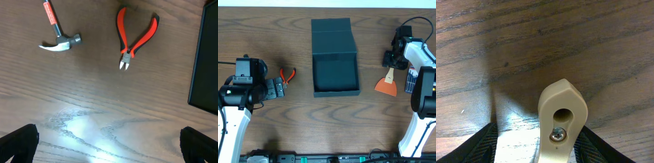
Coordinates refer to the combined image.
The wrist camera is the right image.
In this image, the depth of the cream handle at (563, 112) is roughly 8.5 cm.
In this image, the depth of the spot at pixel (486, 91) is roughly 8.6 cm.
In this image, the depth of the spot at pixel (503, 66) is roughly 8.1 cm.
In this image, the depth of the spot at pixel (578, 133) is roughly 8.5 cm.
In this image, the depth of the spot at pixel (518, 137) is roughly 9.6 cm.
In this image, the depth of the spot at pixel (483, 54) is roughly 7.9 cm.
